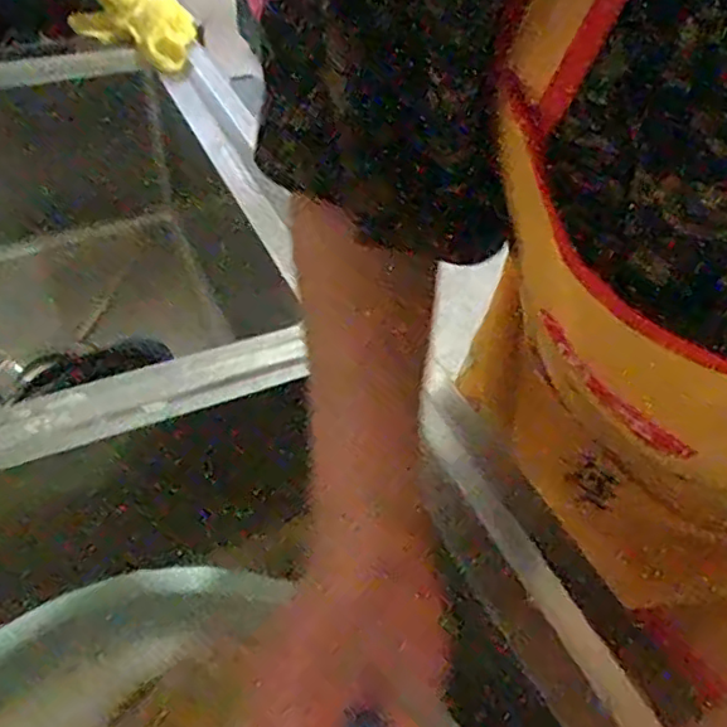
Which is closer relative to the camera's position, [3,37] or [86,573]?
[86,573]

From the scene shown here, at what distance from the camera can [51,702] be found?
0.47m

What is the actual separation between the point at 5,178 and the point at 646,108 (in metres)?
0.71

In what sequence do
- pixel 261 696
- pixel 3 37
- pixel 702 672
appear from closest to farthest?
pixel 702 672
pixel 261 696
pixel 3 37

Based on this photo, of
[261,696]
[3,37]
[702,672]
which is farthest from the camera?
[3,37]

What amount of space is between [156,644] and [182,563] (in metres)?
0.05

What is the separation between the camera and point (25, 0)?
2.746ft

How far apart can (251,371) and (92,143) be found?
47.1cm

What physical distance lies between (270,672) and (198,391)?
0.19 metres

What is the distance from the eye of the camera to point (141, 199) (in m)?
0.93

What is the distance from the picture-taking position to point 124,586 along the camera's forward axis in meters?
0.50

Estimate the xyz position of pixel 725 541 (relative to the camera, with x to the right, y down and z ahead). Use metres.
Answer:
(0.191, 0.093, 0.389)

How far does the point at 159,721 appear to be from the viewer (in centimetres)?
47.4

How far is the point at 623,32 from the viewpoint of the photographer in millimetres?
227

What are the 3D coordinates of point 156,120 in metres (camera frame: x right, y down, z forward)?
(-0.258, -0.305, 0.896)

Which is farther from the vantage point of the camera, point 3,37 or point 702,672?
point 3,37

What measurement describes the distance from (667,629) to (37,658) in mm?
375

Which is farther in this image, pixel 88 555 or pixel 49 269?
pixel 49 269

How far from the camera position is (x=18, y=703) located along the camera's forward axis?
45.7 centimetres

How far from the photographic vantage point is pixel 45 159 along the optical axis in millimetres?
790

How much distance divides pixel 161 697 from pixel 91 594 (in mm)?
80

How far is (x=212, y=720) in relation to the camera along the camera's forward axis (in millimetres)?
477

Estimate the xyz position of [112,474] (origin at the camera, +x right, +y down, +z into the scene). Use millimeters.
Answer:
(-164, 72, 485)
